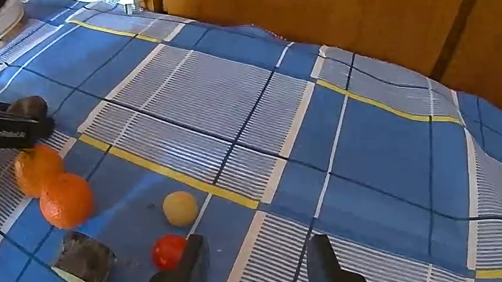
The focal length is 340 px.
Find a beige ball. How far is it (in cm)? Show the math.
Pixel: (180, 205)
Endpoints: (162, 209), (198, 209)
Size in the image = 198 - 162 = 36 px
Actual size ≈ 2.4 cm
Depth = focal length × actual size / size in the image = 340 × 2.4 / 36 = 22.7 cm
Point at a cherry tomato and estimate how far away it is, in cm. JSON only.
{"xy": [168, 249], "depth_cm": 19.6}
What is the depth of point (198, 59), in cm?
34.9
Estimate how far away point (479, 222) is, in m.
0.234
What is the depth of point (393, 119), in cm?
31.7
